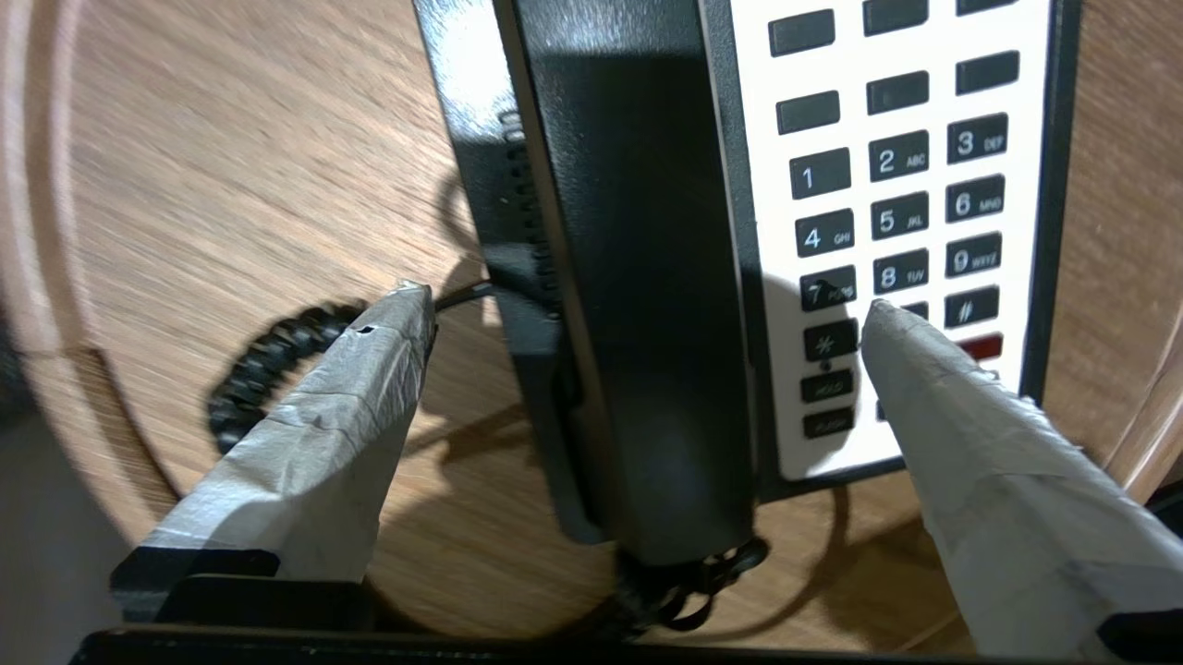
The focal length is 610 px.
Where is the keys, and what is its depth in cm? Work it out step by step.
Pixel: (893, 216)
Endpoints: (871, 222), (928, 209)
Apparent span = sqrt((928 - 871)^2 + (222 - 209)^2) = 58 px
Physical span: about 1.6 cm
Depth = focal length * physical span / apparent span = 610 * 1.6 / 58 = 16.8 cm
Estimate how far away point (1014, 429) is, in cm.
10.0
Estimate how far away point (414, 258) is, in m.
0.202
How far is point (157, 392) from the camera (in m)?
0.200
